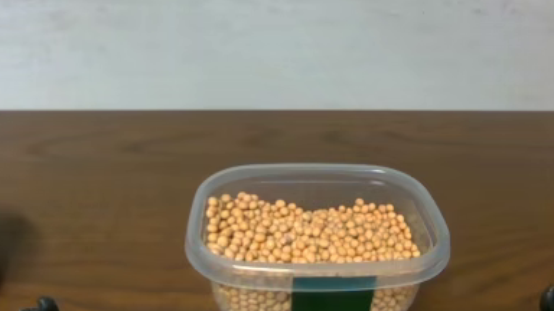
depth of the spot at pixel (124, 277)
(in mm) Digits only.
345
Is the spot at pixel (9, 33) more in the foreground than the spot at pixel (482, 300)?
no
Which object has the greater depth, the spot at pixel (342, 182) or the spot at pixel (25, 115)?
spot at pixel (25, 115)
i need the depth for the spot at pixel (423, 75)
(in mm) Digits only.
621
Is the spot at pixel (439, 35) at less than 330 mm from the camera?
no
